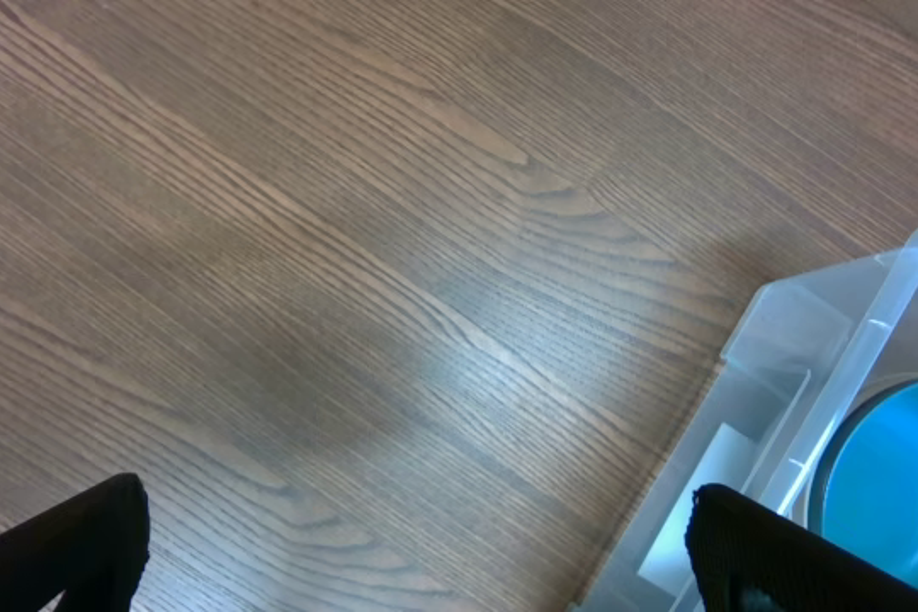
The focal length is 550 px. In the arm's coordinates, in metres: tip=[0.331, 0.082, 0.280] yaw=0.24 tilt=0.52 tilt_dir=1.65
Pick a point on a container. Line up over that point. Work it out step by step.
Container: pixel (850, 328)
Going straight down, the gripper lands at: (383, 379)
Offset right in the picture: about 0.240 m
Offset up in the picture: about 0.036 m
Picture right, in the arm's axes = (cos(yaw), sin(yaw)) = (cos(0.24), sin(0.24)) = (0.971, 0.238)
Picture up, in the arm's axes = (-sin(yaw), cos(yaw)) = (-0.238, 0.971)
Move = offset right * picture right + offset up * picture up = 0.240 * (0.971, 0.238) + 0.036 * (-0.238, 0.971) = (0.224, 0.092) m
Target = tip + move = (0.331, 0.082) + (0.224, 0.092) = (0.555, 0.174) m
Distance to move = sqrt(0.224^2 + 0.092^2) = 0.242 m
Lined up before the move (within 0.02 m)? 0.242 >= 0.02, so no
